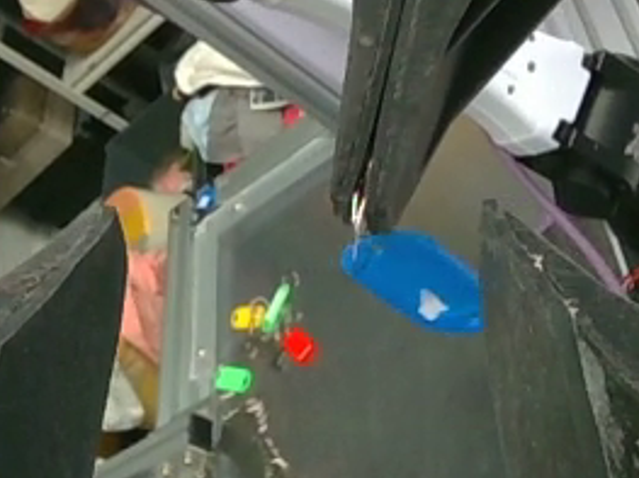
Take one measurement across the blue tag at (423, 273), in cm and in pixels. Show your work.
Physical size ≈ 1.6 cm
Edge pixels: (398, 308), (442, 247)
Size in the image = √((442 - 398)² + (308 - 247)²) = 75 px
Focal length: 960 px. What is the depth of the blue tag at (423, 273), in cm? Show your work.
Depth = focal length × physical size / size in the image = 960 × 1.6 / 75 = 20.5 cm
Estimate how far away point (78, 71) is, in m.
2.77
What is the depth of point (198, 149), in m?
2.41
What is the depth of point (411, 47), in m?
0.17
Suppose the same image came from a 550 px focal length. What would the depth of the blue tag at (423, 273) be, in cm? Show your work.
Depth = focal length × physical size / size in the image = 550 × 1.6 / 75 = 11.7 cm
